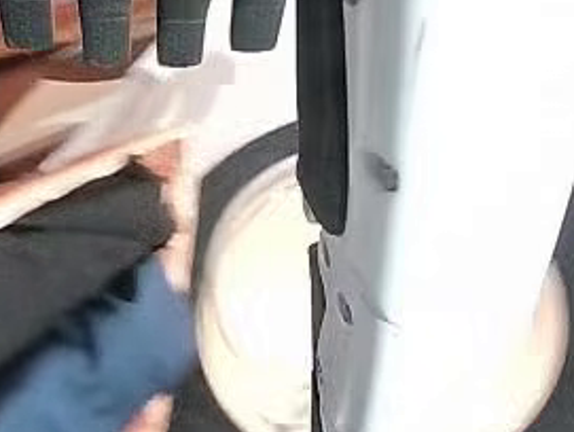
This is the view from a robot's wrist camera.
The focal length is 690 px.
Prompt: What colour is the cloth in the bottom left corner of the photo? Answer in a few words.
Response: blue

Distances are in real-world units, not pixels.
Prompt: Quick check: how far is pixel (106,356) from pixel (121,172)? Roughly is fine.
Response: 11 cm

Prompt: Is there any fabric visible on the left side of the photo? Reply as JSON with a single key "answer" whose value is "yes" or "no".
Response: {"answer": "yes"}

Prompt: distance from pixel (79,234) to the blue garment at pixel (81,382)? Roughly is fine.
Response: 8 cm

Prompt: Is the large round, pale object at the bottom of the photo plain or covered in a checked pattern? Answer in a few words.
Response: plain

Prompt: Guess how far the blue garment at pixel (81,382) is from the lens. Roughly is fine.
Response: 39 cm

